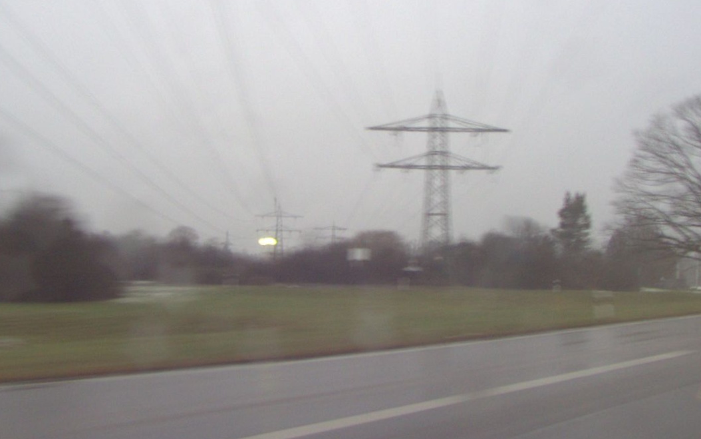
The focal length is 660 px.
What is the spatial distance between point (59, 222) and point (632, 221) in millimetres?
42239

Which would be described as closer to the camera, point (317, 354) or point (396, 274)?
point (317, 354)

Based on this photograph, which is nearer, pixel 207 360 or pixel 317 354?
pixel 207 360

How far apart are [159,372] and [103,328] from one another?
2178cm

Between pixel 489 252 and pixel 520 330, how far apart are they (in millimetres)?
56887

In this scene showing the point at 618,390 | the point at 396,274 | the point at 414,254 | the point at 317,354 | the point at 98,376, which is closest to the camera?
the point at 618,390

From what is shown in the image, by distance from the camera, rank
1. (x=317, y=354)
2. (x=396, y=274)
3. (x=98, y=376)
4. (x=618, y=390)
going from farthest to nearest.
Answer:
(x=396, y=274), (x=317, y=354), (x=98, y=376), (x=618, y=390)

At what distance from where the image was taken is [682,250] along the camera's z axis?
190 feet

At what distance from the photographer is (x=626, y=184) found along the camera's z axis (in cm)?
5389

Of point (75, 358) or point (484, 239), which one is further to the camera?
point (484, 239)

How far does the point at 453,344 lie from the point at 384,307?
23.8 metres

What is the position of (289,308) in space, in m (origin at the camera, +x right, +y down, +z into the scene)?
(-3.50, 4.86, 37.20)

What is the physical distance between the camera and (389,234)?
71.3 metres

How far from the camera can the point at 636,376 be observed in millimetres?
10136

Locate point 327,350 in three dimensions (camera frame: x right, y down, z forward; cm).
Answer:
(-48, 252, 1302)

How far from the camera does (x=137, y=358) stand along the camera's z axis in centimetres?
1186

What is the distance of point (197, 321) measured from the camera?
32.6 m

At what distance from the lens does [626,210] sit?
5354cm

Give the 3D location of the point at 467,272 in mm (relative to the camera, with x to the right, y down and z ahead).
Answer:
(13313, 5931, 77717)

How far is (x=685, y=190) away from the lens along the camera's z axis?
50.1 meters

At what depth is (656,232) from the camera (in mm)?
55752

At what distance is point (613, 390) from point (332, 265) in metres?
59.6

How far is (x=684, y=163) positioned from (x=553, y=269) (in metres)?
27.4
